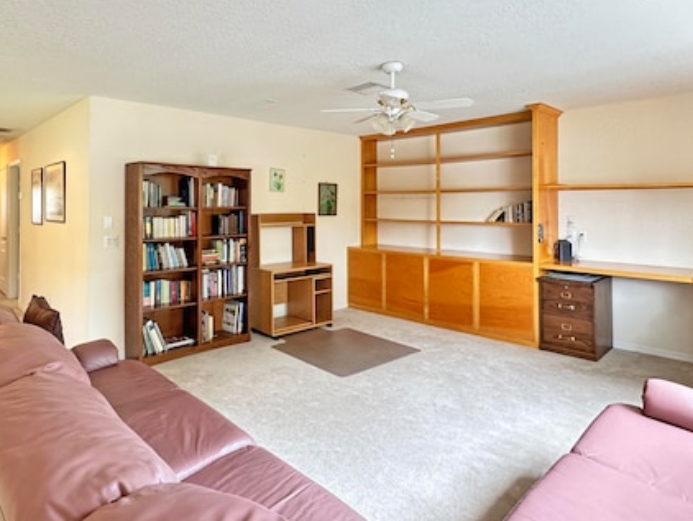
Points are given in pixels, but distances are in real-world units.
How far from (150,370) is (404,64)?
8.52ft

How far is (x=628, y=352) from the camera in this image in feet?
16.0

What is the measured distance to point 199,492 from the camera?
0.79 meters

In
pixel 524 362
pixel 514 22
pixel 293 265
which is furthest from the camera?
pixel 293 265

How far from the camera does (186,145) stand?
14.2 feet

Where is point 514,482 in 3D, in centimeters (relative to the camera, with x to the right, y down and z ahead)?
(81, 110, 255)

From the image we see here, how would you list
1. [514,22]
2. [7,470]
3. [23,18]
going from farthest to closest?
1. [514,22]
2. [23,18]
3. [7,470]

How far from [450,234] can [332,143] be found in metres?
1.93

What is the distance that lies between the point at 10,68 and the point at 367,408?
11.3 feet

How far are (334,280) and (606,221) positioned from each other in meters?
3.05

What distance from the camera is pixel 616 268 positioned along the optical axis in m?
4.50

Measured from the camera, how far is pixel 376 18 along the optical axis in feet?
7.60

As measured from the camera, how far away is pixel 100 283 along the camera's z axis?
12.6 feet

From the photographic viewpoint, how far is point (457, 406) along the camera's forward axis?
340cm

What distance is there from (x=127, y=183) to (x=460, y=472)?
3429 millimetres

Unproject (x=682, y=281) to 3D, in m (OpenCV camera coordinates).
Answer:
(2.69, 0.14, 4.17)

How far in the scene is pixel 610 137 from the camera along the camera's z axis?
15.8 ft

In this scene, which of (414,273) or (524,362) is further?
(414,273)

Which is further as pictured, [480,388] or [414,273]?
[414,273]

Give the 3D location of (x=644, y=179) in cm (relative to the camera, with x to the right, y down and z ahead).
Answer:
(277, -80, 470)

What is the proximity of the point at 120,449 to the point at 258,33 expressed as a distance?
2272 millimetres

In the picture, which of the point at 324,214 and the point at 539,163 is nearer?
the point at 539,163

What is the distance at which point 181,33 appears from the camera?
7.72 ft
